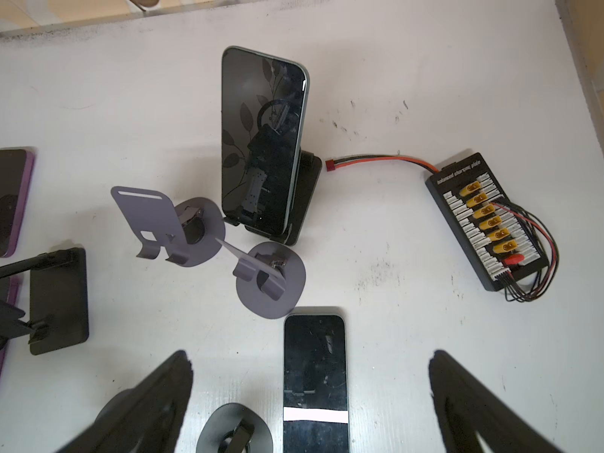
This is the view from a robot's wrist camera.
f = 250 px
The phone @ (265, 137) appears at a camera distance of 21.5 cm.
The range from the camera to the black charging board @ (487, 223) is 28.2 cm.
From the lens, point (209, 308) is about 32.4 cm away.
